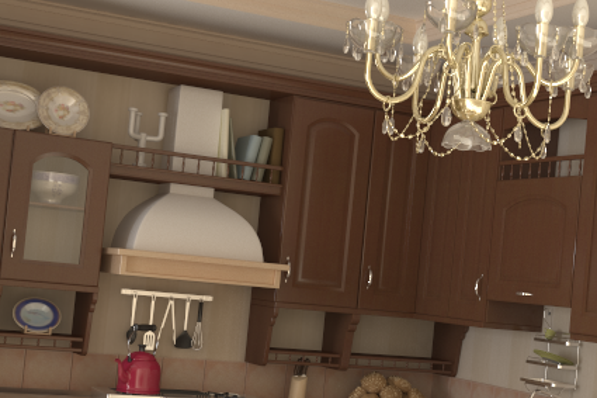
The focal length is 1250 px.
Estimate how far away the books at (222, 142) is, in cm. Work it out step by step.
Opposite edges: (224, 108), (221, 176)
True span ≈ 30.6 cm
Apparent span = sqrt((224 - 221)^2 + (176 - 108)^2) = 68 px
Distance from the camera = focal length * true span / apparent span = 1250 * 30.6 / 68 = 562.5 cm
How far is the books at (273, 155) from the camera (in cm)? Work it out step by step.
Opposite edges: (273, 126), (267, 182)
True span ≈ 25.4 cm
Apparent span = sqrt((273 - 267)^2 + (182 - 126)^2) = 56 px
Distance from the camera = focal length * true span / apparent span = 1250 * 25.4 / 56 = 567.0 cm
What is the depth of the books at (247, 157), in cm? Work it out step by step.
Opposite edges: (251, 134), (241, 179)
True span ≈ 20.6 cm
Apparent span = sqrt((251 - 241)^2 + (179 - 134)^2) = 46 px
Distance from the camera = focal length * true span / apparent span = 1250 * 20.6 / 46 = 559.8 cm
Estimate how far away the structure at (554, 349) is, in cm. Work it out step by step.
Opposite edges: (553, 308), (529, 397)
True span ≈ 38.9 cm
Apparent span = sqrt((553 - 529)^2 + (397 - 308)^2) = 92 px
Distance from the camera = focal length * true span / apparent span = 1250 * 38.9 / 92 = 528.5 cm
